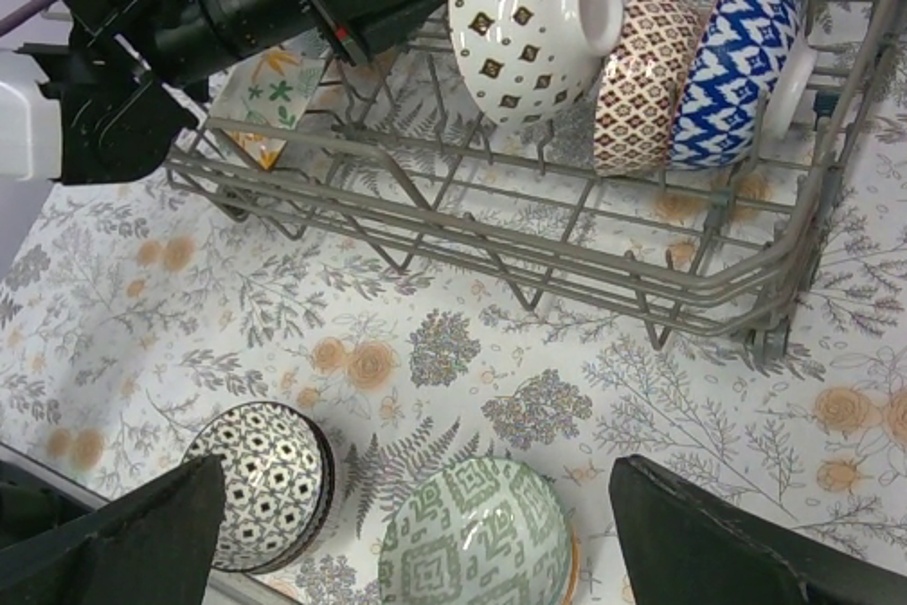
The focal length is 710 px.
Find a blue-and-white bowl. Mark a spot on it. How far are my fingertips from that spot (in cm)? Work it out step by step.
Where the fingertips would meet: at (417, 467), depth ~ 14.9 cm
Blue-and-white bowl: at (751, 33), depth ~ 35.5 cm
Ahead = object depth - fingertip depth = 35.5 - 14.9 = 20.6 cm
Right of the fingertips ~ 16.9 cm
Down from the fingertips ~ -19.5 cm
Distance = sqrt(ahead**2 + right**2 + down**2) = sqrt(20.6**2 + 16.9**2 + (-19.5)**2) = 33.0 cm
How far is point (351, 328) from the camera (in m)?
0.56
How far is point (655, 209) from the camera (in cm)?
49.1
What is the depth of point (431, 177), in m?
0.57
